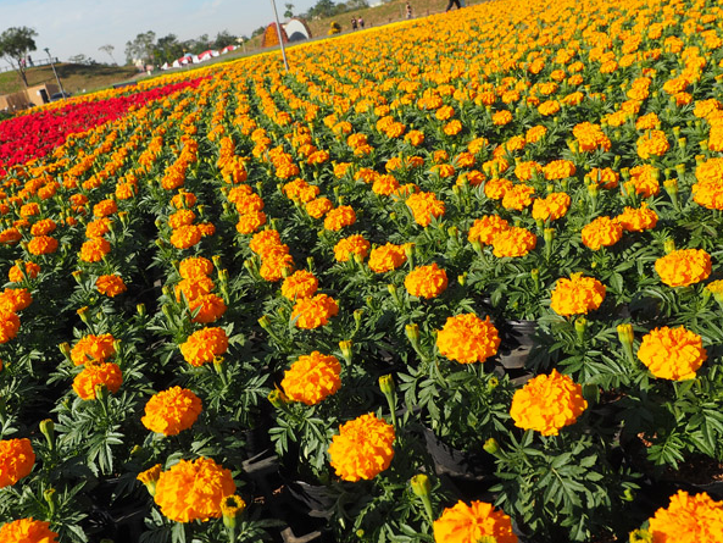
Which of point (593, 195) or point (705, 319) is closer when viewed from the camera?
point (705, 319)

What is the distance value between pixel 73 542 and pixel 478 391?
81.1 inches

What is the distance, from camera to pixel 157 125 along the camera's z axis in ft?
37.7

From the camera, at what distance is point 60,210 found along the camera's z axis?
6.41 meters

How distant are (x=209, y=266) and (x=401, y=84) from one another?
6.78 meters

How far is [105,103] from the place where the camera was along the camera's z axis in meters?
16.8

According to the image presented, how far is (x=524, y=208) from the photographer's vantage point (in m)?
4.16

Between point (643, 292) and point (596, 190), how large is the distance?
3.28 ft

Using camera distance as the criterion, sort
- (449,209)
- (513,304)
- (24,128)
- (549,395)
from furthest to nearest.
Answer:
1. (24,128)
2. (449,209)
3. (513,304)
4. (549,395)

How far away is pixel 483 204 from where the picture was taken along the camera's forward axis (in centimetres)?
445

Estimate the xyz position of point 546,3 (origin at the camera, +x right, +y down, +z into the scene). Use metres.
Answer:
(6.22, -9.07, 16.89)

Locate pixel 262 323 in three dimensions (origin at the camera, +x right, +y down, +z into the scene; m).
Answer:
(-0.60, 0.31, 2.94)

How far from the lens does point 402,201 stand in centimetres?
453

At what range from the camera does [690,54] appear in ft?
21.9

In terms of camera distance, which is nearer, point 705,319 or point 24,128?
point 705,319

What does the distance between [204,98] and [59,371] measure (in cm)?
1170

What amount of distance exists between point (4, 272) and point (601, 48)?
9.38 m

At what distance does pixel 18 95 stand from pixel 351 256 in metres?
50.9

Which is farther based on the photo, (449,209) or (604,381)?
(449,209)

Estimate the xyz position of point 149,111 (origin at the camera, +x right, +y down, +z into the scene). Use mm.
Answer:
(-5879, -4423, 13156)

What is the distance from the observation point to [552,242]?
3543 millimetres

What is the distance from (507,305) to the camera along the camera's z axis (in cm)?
322

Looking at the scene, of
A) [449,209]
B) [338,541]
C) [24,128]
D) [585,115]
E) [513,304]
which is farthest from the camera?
[24,128]
